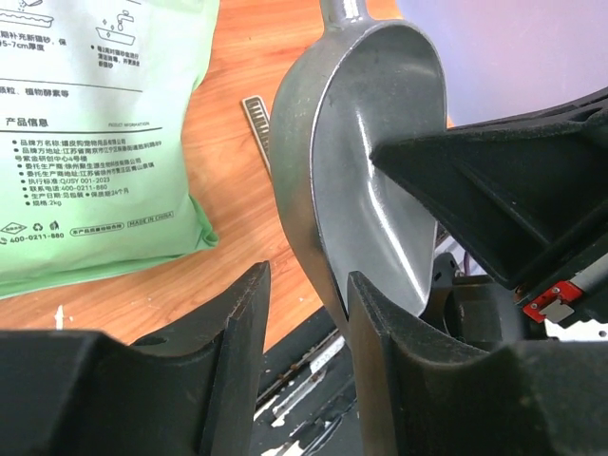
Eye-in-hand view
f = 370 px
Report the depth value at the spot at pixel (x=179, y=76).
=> 25.1 centimetres.
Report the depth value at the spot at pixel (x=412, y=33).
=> 12.2 centimetres.
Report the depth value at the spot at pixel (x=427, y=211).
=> 17.7 centimetres.
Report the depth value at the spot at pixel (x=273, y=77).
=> 39.7 centimetres.
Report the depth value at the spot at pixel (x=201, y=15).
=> 25.3 centimetres.
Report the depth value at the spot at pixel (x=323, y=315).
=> 40.1 centimetres.
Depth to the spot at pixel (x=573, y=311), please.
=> 12.6 centimetres.
